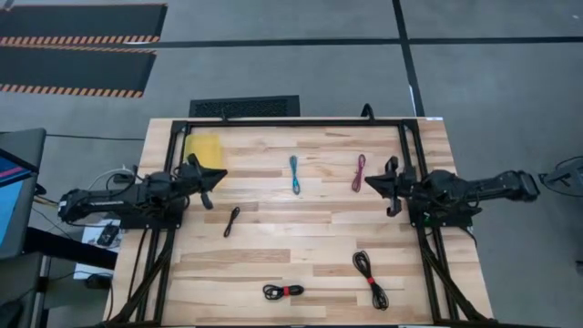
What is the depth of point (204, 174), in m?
0.89
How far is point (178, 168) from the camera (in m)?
0.84
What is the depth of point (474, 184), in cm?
83.8
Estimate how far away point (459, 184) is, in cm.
84.4
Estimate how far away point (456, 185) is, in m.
0.84
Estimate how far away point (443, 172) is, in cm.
77.1
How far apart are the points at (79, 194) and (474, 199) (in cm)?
117.2
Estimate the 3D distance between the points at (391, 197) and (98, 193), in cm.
84.5
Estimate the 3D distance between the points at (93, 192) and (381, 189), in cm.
83.8
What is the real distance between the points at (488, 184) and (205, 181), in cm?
82.8
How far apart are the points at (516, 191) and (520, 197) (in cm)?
2.6
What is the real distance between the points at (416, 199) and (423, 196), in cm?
1.9
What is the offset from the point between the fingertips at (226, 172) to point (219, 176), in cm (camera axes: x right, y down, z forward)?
-1.6, 1.1, -1.8
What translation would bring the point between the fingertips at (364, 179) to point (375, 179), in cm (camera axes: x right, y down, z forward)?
3.2, 0.0, 0.2
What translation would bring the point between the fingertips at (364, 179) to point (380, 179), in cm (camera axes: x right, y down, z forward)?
4.7, 0.3, 0.7
